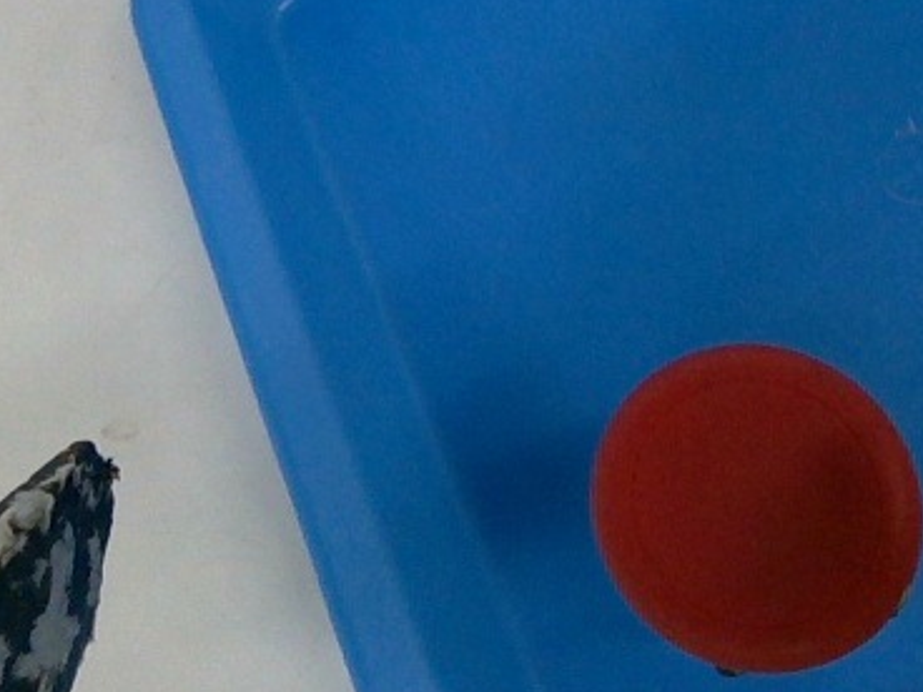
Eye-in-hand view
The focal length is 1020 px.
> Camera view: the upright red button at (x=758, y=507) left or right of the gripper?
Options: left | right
right
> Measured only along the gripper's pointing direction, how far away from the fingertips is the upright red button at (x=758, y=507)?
0.3 in
